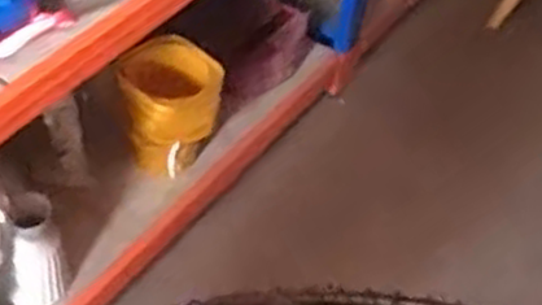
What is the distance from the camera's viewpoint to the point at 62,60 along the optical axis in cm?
112.3

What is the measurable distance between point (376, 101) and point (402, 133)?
0.09 metres

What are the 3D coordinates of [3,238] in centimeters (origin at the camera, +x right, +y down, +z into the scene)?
(-33.4, 10.8, 115.0)

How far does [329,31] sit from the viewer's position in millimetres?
1867

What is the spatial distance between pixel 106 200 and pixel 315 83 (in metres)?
0.54

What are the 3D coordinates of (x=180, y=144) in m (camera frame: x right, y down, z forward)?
(-0.152, -0.013, 1.578)

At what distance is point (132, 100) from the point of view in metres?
1.55

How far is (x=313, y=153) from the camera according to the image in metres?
1.86

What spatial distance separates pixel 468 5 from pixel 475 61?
0.17 metres

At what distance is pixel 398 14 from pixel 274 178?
0.58 meters

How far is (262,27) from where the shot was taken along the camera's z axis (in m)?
1.84

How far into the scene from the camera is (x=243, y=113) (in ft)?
5.76

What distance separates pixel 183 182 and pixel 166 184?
42mm

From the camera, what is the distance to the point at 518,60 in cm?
211.8

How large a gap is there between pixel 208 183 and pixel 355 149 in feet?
1.13

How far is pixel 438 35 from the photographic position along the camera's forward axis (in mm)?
2162

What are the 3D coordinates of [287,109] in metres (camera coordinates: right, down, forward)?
(0.030, -0.083, 1.814)

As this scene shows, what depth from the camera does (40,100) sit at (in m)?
1.11
